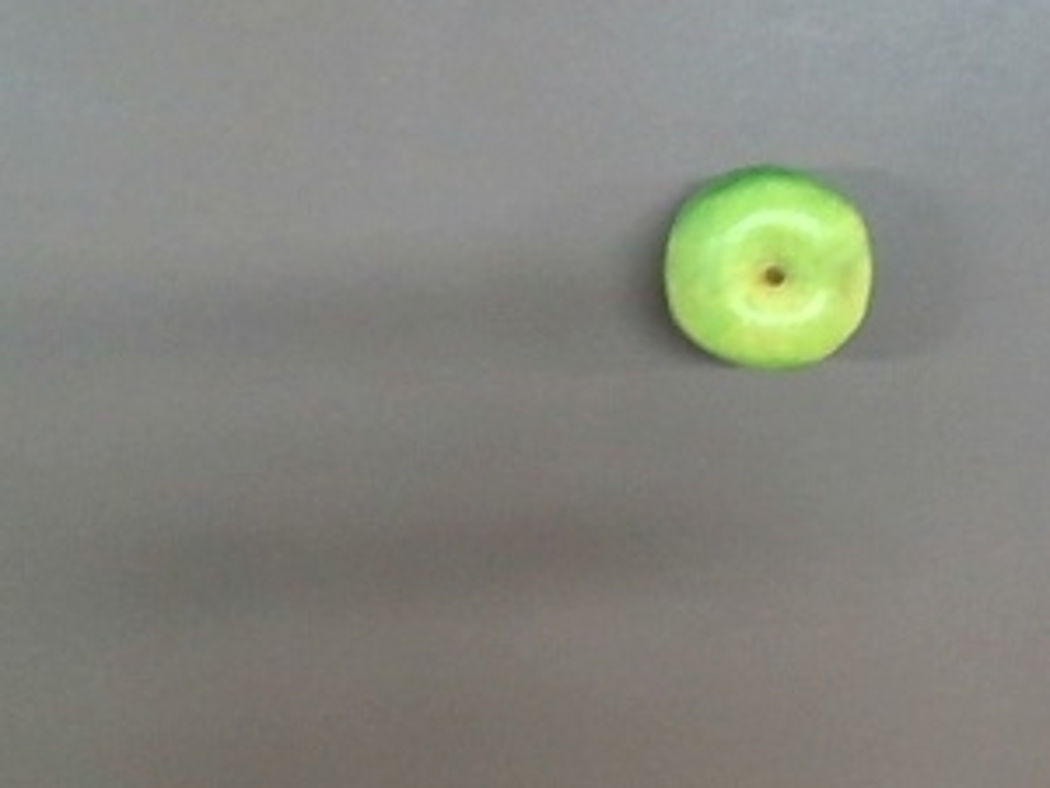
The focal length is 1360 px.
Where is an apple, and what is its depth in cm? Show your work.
Pixel: (768, 257)
Edge pixels: (666, 266), (869, 266)
Span in pixels = 869 − 666 = 203 px
Physical span ≈ 7.6 cm
Depth = focal length × physical span ÷ span in pixels = 1360 × 7.6 ÷ 203 = 50.9 cm
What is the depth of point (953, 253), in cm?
56.3
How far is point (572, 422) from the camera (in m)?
0.586
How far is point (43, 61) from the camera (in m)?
0.550
